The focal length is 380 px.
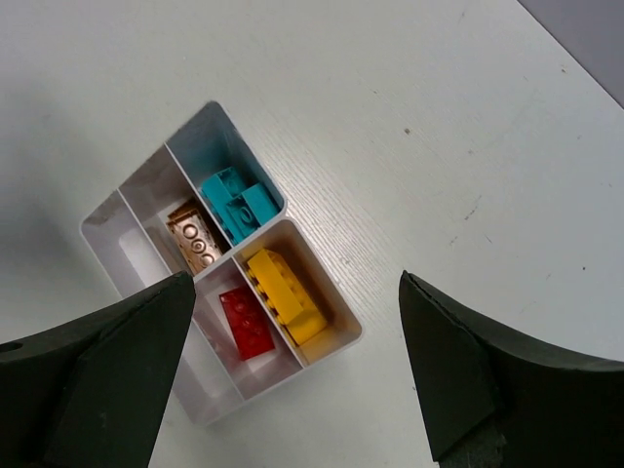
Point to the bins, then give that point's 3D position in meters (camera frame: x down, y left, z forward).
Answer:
(97, 229), at (-0.009, 0.184, 0.326)

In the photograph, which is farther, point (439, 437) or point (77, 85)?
point (77, 85)

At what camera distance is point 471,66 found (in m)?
0.431

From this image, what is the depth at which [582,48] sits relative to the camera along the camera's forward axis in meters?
0.431

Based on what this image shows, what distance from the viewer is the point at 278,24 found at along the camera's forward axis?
16.61 inches

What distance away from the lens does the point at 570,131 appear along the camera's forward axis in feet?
1.409

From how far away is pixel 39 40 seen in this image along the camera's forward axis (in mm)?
399

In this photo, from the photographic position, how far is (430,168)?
411mm

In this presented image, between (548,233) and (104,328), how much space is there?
1.455ft

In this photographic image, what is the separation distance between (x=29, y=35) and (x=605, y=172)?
64.5cm

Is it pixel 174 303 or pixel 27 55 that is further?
pixel 27 55

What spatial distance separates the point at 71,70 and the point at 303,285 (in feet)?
1.093

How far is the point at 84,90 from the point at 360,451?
1.510 feet

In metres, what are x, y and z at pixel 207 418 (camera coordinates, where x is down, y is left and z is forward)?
(0.138, 0.081, 0.291)

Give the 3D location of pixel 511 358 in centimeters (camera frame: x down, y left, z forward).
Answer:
(2.2, -3.7, 7.0)

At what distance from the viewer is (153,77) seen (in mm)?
403

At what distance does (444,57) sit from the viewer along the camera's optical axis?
431mm

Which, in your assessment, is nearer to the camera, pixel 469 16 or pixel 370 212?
pixel 370 212
